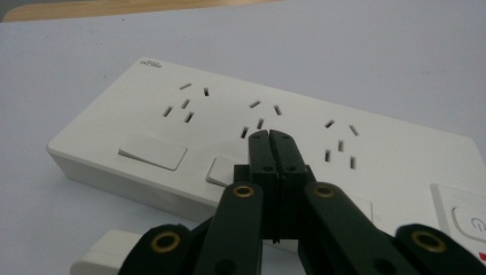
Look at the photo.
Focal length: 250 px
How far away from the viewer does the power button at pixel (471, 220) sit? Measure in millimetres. 109 mm
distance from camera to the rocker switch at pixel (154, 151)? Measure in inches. 4.6 in
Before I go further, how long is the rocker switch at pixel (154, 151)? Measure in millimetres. 29 mm
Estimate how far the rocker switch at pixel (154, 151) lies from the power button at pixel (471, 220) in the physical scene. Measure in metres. 0.146 m
